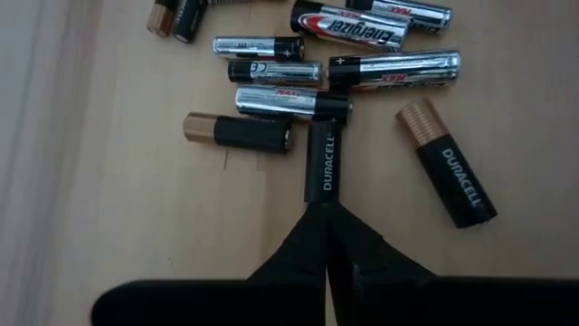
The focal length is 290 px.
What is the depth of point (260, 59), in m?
0.136
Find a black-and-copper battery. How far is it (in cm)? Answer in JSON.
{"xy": [467, 203], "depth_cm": 10.2}
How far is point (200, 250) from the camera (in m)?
0.135
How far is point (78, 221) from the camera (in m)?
0.155
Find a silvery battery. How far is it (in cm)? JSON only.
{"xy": [266, 100], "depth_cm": 12.8}
